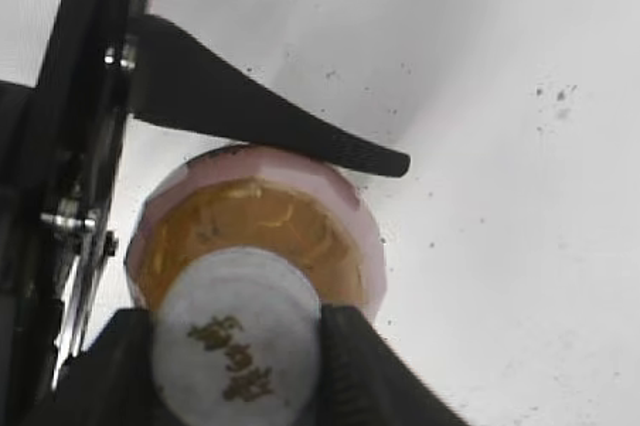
to reach the cap at [237, 361] the gripper should move how much each direction in its frame
Roughly is fine. Write numbers in words.
=> Zero centimetres to the left, one centimetre up and one centimetre back
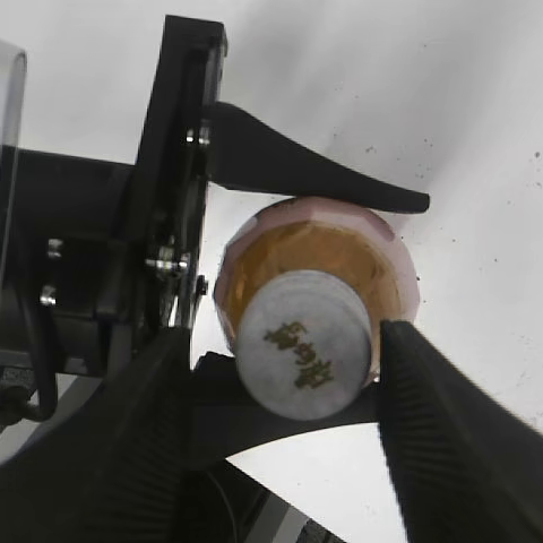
to reach the cap at [306, 352] the gripper should move how much each direction in its frame
Roughly is fine. Write numbers in words.
=> Zero centimetres to the right, one centimetre up and one centimetre back
